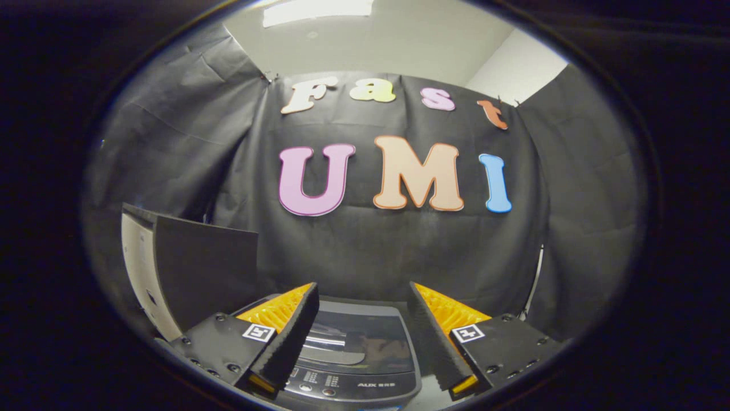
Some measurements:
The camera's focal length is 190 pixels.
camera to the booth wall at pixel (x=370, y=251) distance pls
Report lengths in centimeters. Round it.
It's 43 cm away.

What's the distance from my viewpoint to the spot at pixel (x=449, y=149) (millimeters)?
Around 476 mm.

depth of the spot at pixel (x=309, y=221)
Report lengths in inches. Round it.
Approximately 17 in.

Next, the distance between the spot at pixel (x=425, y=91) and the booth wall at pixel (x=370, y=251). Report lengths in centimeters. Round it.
Looks like 66 cm.

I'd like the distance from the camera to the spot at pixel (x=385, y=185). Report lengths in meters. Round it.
I'd estimate 0.45 m.

